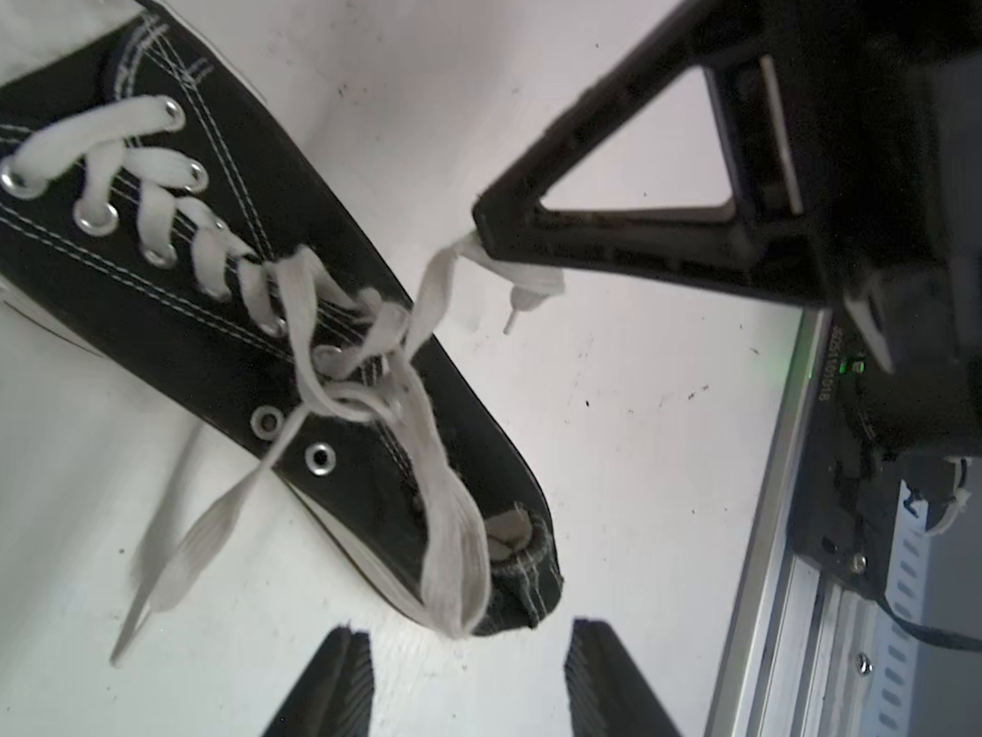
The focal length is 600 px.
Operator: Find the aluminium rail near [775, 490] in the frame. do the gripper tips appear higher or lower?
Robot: lower
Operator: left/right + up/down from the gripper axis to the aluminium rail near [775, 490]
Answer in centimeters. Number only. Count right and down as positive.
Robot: [15.2, 12.3]
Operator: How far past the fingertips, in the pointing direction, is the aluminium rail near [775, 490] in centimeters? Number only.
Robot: 16.9
